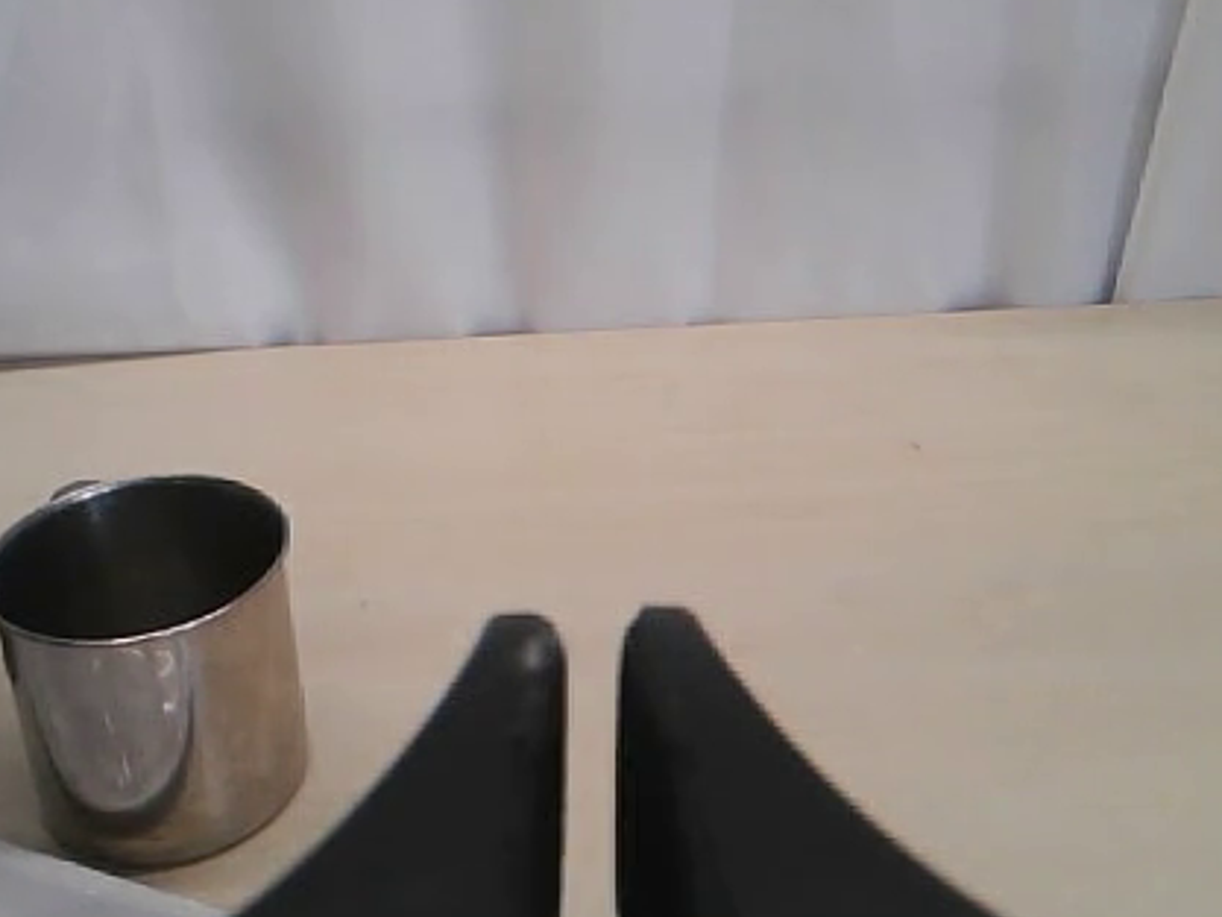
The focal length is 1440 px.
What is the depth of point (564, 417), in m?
0.65
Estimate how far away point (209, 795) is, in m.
0.40
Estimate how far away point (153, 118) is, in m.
0.67
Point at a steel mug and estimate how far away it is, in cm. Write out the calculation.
Position in the image: (139, 604)
Opposite edges: (126, 482), (159, 864)
Size in the image = sqrt((159 - 126)^2 + (864 - 482)^2) = 383 px
Actual size ≈ 11.0 cm
Depth = focal length * actual size / size in the image = 1440 * 11.0 / 383 = 41.4 cm
